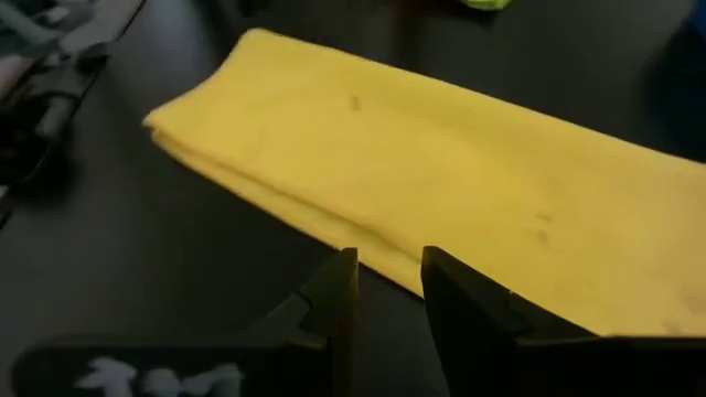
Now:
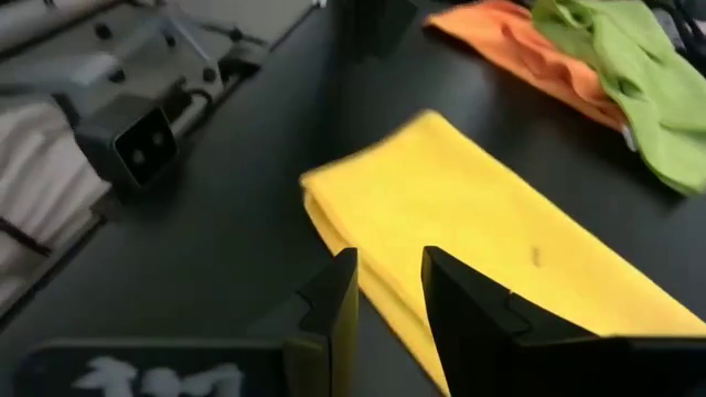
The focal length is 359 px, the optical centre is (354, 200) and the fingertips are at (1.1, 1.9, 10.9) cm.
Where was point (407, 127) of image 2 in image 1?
[237, 51]
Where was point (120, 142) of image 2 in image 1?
out of view
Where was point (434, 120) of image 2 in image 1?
[261, 36]
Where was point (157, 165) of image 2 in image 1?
[36, 160]
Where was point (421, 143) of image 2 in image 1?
[259, 59]
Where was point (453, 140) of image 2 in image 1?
[290, 48]
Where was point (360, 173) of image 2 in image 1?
[201, 101]
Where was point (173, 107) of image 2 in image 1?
[31, 111]
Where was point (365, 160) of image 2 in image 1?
[205, 89]
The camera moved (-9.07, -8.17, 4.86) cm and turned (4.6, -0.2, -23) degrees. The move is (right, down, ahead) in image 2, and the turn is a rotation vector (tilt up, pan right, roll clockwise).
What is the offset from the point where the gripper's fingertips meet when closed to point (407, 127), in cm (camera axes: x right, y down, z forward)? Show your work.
Same point in image 1: (237, 51)
Lens distortion: small
Without the rotation = (237, 51) rotated by (-4.6, 0.2, 23) degrees = (302, 51)
Disparity in x = 302 - 407 = -105 px
Pixels from centre = 302 - 354 = -52 px
Depth = (focal length * move right - pixels from centre * move ahead) / disparity = (359 * (-9.07) - (-52) * 4.86) / (-105) = (-3256.13 - (-252.72)) / (-105) = -3003.41 / (-105) = 28.6 cm
Right of the camera = (x - centre x) * depth / focal length = (407 - 354) * 28.6 / 359 = 4.2 cm
Down from the camera = (y - centre y) * depth / focal length = (127 - 200) * 28.6 / 359 = -5.8 cm
From the fingertips = (right, down, depth) - fingertips = (4.2, -5.8, 28.6) - (1.1, 1.9, 10.9) = (3.1, -7.7, 17.7) cm
Would the fingertips close on that exact spot? no
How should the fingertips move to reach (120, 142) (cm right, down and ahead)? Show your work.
Same point in image 1: out of view, so can't triangulate
Estimated depth ≈ 20.1 cm
Right of the camera ≈ -13.3 cm
Down from the camera ≈ -3.3 cm
From the fingertips = (right, down, depth) - fingertips = (-13.3, -3.3, 20.1) - (1.1, 1.9, 10.9) = (-14.4, -5.2, 9.2) cm
Would the fingertips close on that exact spot? no
